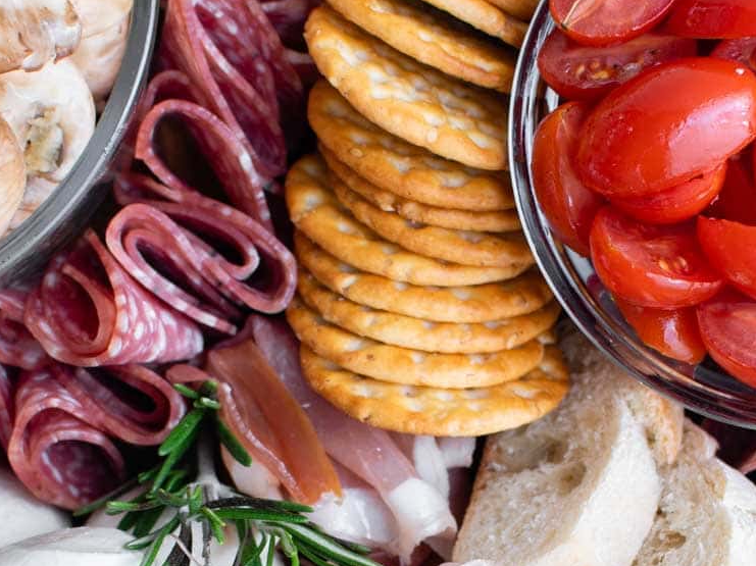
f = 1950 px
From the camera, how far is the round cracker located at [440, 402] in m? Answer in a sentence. The round cracker located at [440, 402] lies at roughly 0.361 m from the camera.
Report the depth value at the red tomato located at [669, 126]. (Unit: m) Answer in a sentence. As far as I can tell, the red tomato located at [669, 126] is 0.330 m from the camera.
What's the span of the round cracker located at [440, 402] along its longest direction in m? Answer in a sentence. End to end, the round cracker located at [440, 402] spans about 0.048 m.
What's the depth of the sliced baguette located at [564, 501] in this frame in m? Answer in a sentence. The z-distance from the camera to the sliced baguette located at [564, 501] is 0.372 m.
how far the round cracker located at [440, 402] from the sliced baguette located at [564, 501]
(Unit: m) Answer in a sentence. The round cracker located at [440, 402] and the sliced baguette located at [564, 501] are 0.032 m apart.
